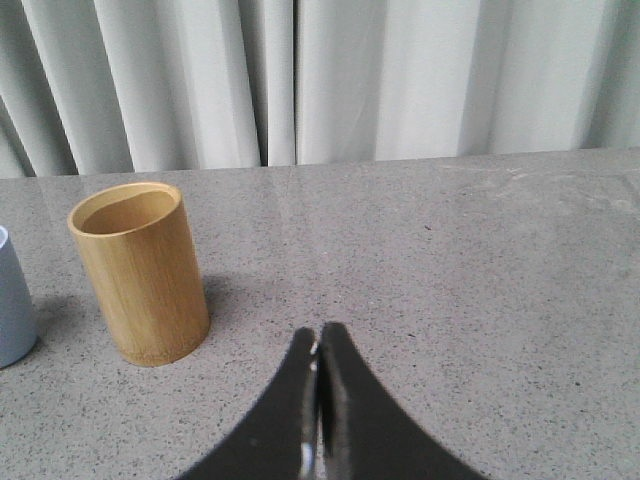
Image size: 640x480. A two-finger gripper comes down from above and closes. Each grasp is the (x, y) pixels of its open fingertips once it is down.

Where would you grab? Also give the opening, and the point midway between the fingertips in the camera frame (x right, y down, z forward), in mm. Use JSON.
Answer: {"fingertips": [[72, 256], [193, 224]], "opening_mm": 90, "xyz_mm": [-139, 9, 381]}

